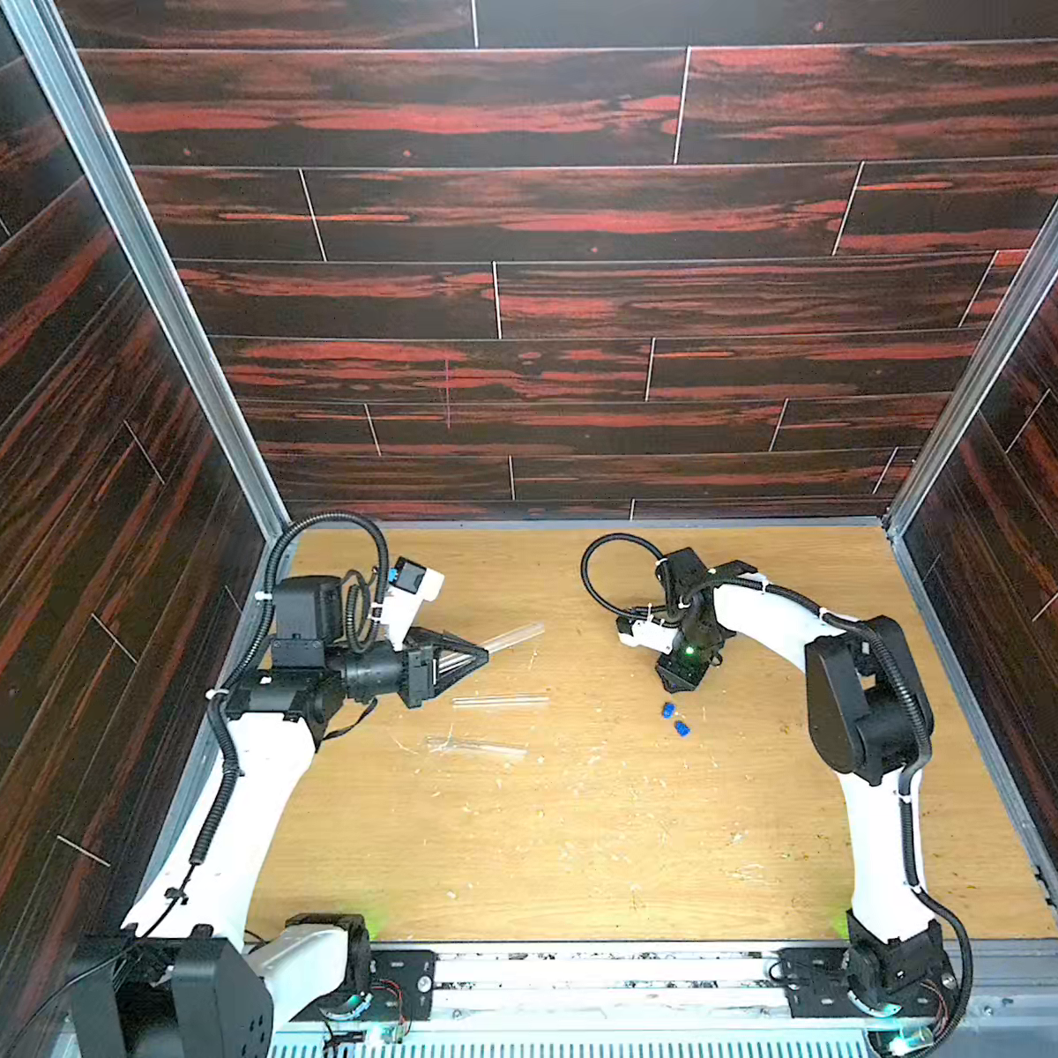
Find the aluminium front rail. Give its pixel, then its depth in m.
(528, 1000), 0.751 m
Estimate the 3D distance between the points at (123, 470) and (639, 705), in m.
0.766
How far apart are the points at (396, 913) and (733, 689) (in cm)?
56.7
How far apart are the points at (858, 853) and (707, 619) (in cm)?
28.8
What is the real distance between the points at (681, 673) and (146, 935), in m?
0.668
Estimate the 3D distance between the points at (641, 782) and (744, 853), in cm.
16.0
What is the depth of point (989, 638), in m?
0.995
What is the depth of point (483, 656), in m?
0.715
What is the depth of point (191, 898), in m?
0.417
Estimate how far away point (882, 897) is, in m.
0.631
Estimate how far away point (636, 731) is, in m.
0.953
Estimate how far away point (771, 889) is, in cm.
82.3
